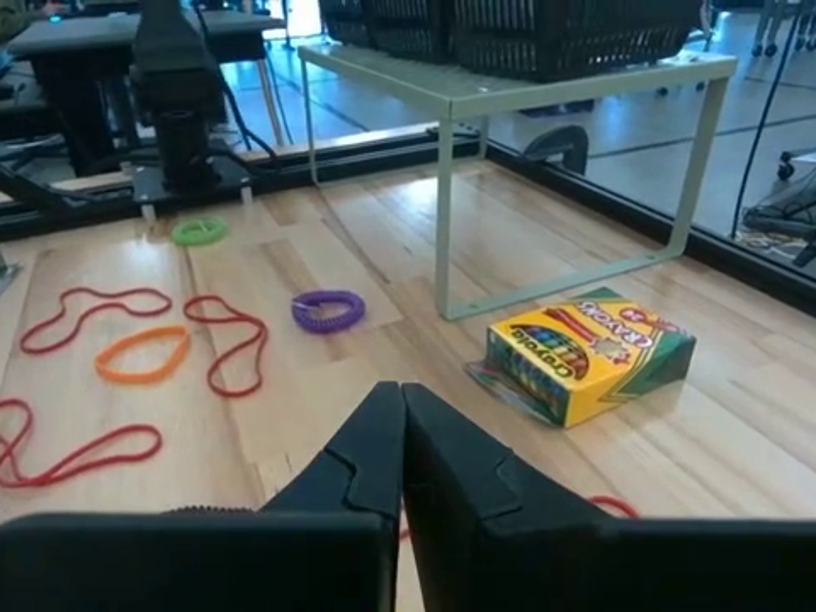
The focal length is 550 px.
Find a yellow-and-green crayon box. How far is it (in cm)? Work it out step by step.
Location: (589, 351)
Edge pixels: (513, 381), (676, 326)
Span in the image = √((676 − 513)² + (381 − 326)²) = 172 px
True span ≈ 10.3 cm
Distance = focal length × true span / span in the image = 550 × 10.3 / 172 = 32.9 cm
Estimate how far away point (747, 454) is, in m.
0.278
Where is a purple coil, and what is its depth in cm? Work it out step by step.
Location: (317, 323)
Edge pixels: (293, 311), (364, 311)
Span in the image = 364 − 293 = 71 px
True span ≈ 5.3 cm
Distance = focal length × true span / span in the image = 550 × 5.3 / 71 = 41.1 cm
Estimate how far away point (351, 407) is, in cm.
32.6
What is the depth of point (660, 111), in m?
4.058
